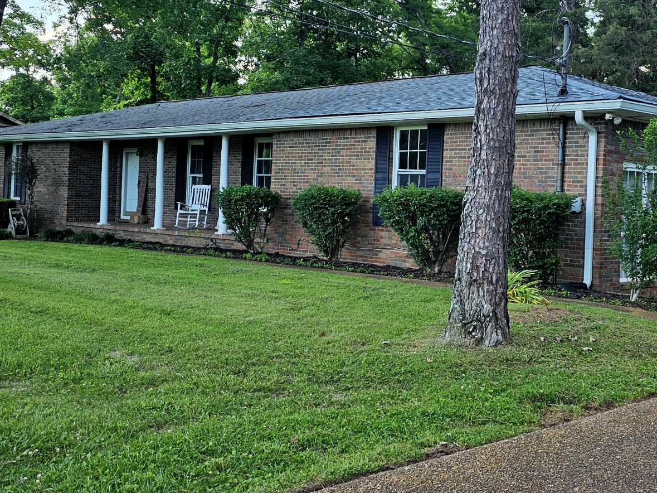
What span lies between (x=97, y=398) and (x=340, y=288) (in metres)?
5.59

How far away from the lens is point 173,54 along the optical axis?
1279 inches

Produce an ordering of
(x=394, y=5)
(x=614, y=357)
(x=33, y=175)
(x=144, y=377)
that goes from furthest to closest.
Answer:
(x=394, y=5)
(x=33, y=175)
(x=614, y=357)
(x=144, y=377)

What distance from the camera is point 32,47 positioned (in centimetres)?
2800

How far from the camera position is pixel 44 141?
21081mm

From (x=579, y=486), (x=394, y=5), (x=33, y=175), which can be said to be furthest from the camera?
(x=394, y=5)

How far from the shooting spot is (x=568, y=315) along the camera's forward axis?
790 centimetres

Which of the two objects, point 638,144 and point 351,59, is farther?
point 351,59

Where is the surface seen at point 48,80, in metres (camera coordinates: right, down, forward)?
(-14.04, -8.32, 37.94)

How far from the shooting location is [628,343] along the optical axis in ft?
22.9

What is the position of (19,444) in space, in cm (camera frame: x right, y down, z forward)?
(-159, 102, 403)

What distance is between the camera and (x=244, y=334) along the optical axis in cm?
711

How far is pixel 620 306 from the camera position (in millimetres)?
9766

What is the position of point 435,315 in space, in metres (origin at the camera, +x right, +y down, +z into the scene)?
(1.11, 0.71, 8.21)

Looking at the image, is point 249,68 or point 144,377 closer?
point 144,377

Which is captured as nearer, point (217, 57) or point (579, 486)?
point (579, 486)

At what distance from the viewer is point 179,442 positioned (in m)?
4.13

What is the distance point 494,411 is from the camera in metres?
4.98

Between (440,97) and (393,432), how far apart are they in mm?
9886

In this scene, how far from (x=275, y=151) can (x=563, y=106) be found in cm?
636

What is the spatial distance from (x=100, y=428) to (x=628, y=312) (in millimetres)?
6824

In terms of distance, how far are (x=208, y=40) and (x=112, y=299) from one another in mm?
24600

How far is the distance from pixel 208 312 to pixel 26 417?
380 centimetres
